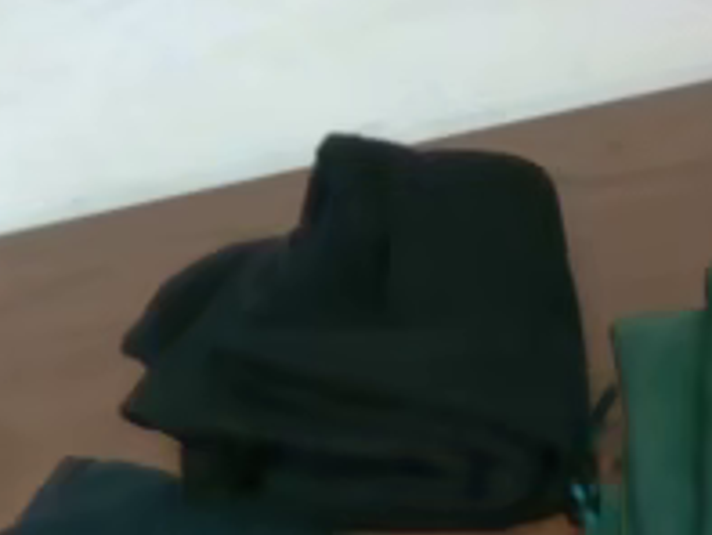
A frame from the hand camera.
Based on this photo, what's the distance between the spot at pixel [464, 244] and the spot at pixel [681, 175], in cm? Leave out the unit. 18.6
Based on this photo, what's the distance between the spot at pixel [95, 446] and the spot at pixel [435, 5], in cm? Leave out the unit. 30.0
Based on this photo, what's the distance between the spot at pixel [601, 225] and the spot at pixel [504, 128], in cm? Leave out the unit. 12.8
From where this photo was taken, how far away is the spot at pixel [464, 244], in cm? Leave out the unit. 40.3
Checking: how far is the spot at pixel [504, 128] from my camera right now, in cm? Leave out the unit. 62.9
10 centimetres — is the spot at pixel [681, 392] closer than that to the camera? no
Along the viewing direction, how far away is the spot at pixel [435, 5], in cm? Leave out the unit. 61.2
